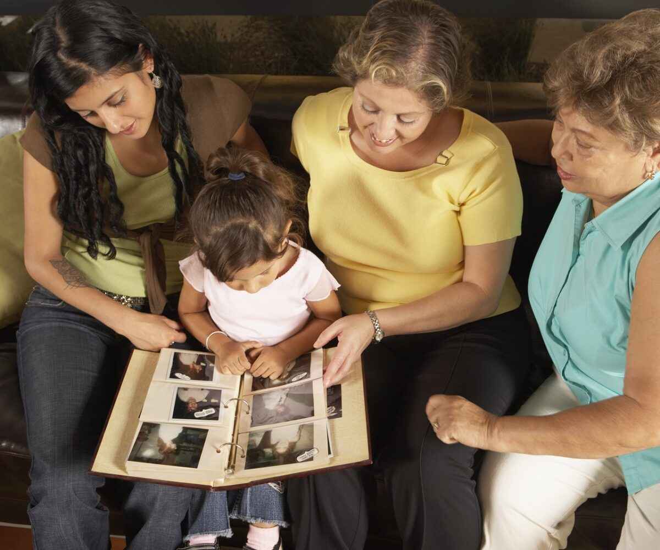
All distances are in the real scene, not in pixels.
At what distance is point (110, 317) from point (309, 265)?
1.83 feet

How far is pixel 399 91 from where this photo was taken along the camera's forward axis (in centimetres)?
141

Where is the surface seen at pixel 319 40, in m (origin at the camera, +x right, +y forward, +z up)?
(-0.04, 2.30, 0.83)

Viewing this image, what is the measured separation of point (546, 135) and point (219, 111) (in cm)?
90

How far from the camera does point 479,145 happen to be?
1577 mm

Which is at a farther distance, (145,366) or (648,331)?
(145,366)

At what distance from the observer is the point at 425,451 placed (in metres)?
1.49

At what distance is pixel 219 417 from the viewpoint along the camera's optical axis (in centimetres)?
150

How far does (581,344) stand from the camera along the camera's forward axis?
146cm

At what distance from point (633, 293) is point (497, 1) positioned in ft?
4.41

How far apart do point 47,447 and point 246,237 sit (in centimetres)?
72

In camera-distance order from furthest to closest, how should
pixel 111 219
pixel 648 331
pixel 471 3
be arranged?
pixel 471 3 > pixel 111 219 > pixel 648 331

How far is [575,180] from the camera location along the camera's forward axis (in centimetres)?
129

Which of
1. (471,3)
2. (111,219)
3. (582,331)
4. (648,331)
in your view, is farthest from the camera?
(471,3)

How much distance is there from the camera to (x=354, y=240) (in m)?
1.76

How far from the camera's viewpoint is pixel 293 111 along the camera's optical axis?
1.95 metres

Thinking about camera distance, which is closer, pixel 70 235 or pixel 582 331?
pixel 582 331

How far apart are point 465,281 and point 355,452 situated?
0.56 meters

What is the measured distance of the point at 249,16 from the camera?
2.30 m

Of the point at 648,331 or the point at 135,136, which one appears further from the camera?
the point at 135,136

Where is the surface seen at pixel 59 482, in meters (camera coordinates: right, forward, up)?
(-0.65, 1.56, -0.50)

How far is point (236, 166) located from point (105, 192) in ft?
1.42

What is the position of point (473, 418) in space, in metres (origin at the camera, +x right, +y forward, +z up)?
(0.32, 1.42, -0.32)
